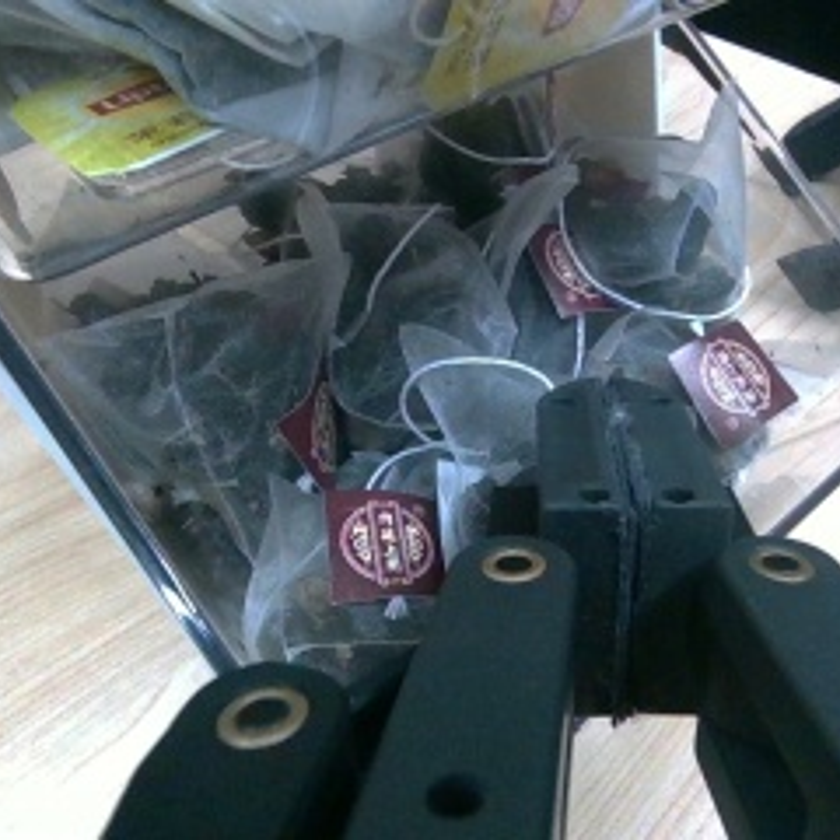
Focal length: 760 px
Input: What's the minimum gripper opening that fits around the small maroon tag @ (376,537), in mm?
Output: about 13mm
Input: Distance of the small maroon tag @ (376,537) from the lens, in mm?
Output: about 97mm
